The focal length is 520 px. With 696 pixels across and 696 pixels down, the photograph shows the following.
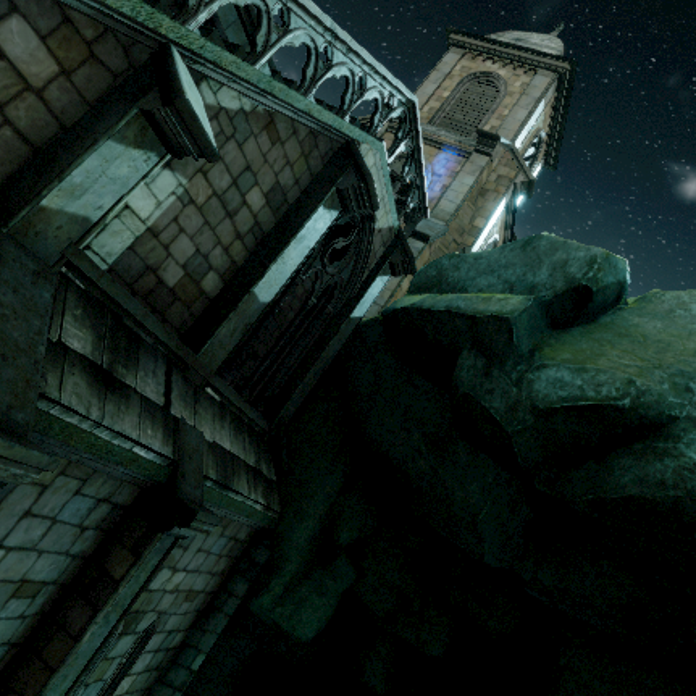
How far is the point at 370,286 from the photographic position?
37.5 ft

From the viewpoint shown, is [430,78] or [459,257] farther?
[430,78]

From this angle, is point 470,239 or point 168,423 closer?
point 168,423

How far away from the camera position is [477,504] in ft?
25.2

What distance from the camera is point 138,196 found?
245 inches

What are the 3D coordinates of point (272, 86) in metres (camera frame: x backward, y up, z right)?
(-6.83, 3.41, -0.94)

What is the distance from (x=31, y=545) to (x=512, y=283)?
7.24 m

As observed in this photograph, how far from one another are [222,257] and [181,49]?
281 centimetres

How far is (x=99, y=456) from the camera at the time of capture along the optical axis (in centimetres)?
578

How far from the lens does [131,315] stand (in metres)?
6.36

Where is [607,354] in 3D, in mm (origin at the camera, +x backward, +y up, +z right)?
(-6964, -91, 3744)

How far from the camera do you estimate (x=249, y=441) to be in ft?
31.3

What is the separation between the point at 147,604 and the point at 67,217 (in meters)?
5.91

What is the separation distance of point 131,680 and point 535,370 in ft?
26.2

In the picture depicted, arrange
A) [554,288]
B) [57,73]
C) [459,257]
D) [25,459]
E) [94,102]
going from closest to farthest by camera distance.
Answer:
[25,459] → [57,73] → [94,102] → [554,288] → [459,257]

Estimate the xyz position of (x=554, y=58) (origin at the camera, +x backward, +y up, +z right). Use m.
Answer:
(-19.73, 11.76, 8.46)

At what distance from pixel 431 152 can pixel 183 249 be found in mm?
13473

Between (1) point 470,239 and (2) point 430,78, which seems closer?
(1) point 470,239

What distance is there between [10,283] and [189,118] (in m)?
2.18

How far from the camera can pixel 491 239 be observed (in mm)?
18625

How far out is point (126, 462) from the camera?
6169 millimetres

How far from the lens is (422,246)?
15771 mm

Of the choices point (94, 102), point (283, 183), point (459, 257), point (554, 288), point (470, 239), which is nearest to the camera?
point (94, 102)
